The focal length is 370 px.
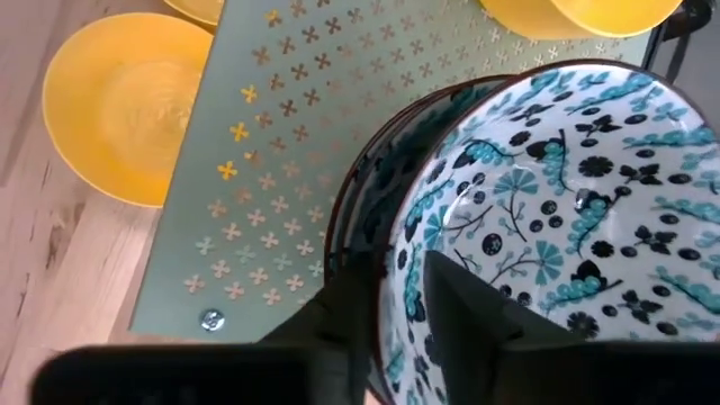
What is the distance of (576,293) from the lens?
0.142 metres

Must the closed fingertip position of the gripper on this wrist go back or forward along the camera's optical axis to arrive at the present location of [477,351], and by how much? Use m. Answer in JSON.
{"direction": "back", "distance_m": 0.043}

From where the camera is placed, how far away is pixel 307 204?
0.527ft

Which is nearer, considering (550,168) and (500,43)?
(550,168)

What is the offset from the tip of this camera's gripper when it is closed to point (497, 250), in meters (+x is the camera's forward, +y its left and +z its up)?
(0.036, -0.041, 0.000)

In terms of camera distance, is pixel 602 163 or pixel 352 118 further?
pixel 352 118

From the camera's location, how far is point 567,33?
0.165 meters

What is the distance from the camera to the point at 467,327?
7.0 centimetres

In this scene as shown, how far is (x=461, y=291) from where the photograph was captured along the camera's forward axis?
77mm

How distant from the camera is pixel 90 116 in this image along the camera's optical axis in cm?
23.8

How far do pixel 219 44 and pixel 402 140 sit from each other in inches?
3.44

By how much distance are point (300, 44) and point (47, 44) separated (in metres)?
0.208

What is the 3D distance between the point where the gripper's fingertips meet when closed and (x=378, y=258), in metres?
0.024

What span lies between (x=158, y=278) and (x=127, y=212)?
158 millimetres

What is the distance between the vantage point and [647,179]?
12.9 centimetres

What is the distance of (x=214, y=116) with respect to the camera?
143 mm

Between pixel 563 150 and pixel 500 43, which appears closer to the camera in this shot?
pixel 563 150

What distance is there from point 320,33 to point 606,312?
0.520 ft

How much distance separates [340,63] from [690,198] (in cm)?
13.9

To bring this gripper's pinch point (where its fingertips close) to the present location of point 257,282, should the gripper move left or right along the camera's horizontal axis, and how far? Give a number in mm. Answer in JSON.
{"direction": "left", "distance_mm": 58}

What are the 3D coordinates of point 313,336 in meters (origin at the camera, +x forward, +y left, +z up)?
(0.060, 0.009, -0.022)

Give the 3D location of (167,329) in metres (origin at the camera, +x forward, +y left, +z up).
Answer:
(0.145, 0.080, -0.050)

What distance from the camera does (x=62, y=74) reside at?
0.694ft

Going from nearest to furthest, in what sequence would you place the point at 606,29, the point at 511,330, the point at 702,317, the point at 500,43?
the point at 511,330, the point at 702,317, the point at 606,29, the point at 500,43

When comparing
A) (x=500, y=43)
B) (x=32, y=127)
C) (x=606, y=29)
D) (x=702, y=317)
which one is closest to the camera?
(x=702, y=317)

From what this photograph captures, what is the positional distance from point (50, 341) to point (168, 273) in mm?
199

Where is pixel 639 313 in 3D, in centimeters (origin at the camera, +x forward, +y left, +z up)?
(13.2, -9.8, -4.0)
